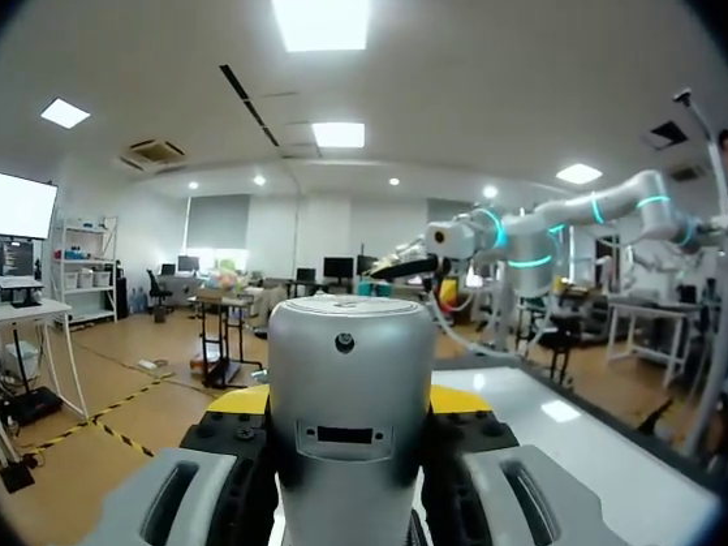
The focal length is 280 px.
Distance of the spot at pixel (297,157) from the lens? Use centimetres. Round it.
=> 375 centimetres
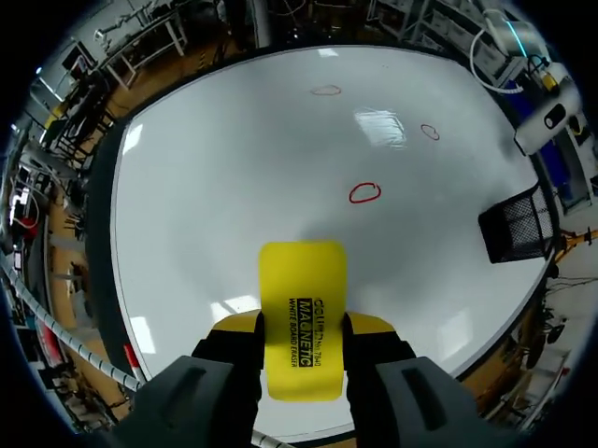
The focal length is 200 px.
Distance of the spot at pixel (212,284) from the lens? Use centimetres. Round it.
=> 18 centimetres
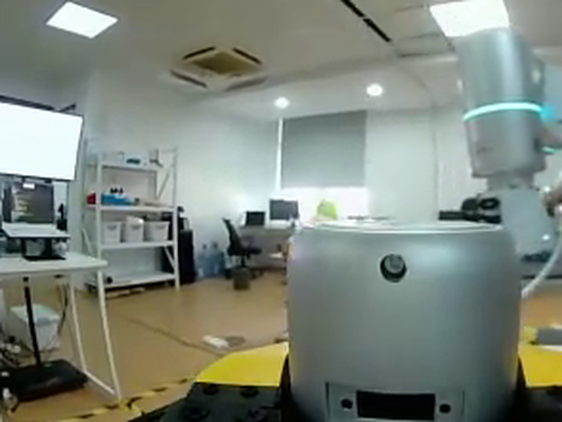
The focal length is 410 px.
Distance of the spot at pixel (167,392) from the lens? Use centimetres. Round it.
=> 209 centimetres
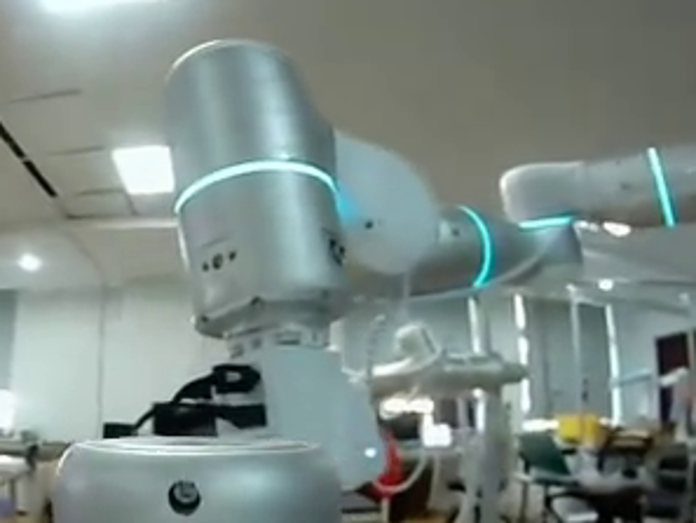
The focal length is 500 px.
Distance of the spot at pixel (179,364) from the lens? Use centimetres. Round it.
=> 472 centimetres
